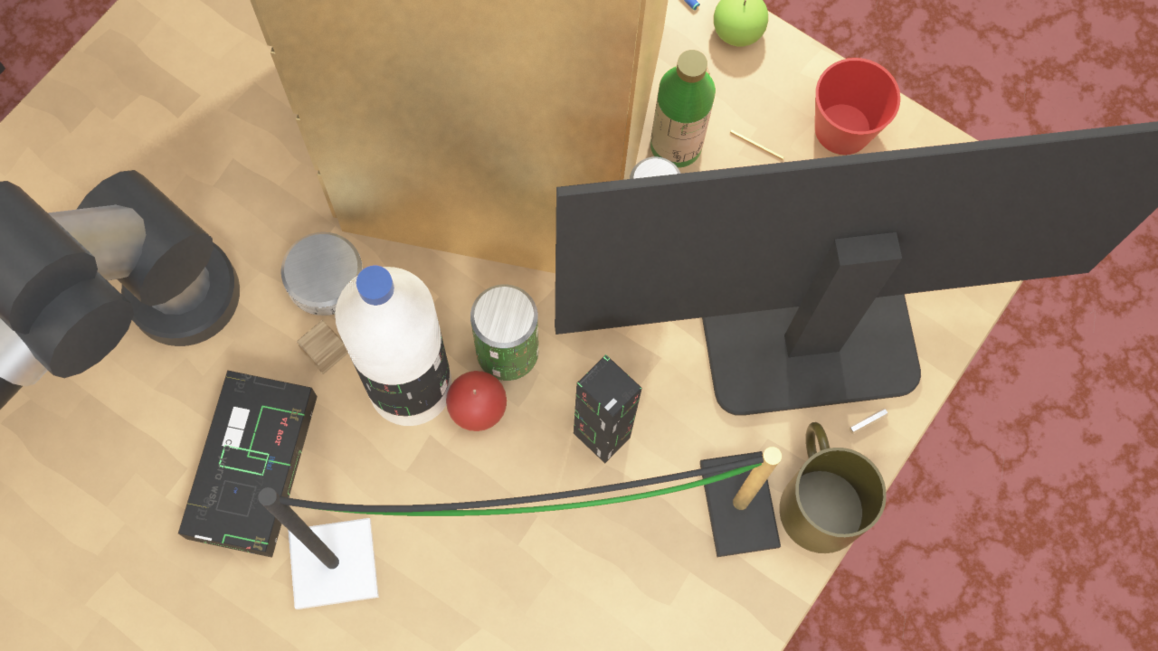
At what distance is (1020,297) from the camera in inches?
96.83

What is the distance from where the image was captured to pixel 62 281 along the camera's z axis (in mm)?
1145

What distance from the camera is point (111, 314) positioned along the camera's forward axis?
3.887 ft

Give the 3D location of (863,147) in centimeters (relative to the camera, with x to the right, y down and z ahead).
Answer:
(31.7, -19.8, 151.9)

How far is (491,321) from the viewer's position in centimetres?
132.4

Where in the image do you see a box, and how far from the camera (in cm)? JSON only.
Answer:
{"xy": [605, 408], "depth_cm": 122.7}

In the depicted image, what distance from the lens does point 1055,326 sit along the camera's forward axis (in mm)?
2443

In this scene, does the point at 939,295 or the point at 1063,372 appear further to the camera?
the point at 1063,372

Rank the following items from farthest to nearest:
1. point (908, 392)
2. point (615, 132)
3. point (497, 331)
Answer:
point (908, 392) > point (497, 331) > point (615, 132)

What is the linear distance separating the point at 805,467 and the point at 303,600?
0.509 m

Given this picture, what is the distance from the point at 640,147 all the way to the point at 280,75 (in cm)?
47.4

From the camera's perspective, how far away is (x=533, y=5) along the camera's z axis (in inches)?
38.22

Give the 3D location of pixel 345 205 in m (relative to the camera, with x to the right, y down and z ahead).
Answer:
(-0.242, -0.124, 1.409)

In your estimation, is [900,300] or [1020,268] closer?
[1020,268]

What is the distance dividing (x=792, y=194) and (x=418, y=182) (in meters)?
0.398

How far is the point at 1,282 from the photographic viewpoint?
111.0cm

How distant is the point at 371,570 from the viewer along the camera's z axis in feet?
4.433

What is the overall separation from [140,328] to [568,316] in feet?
1.514
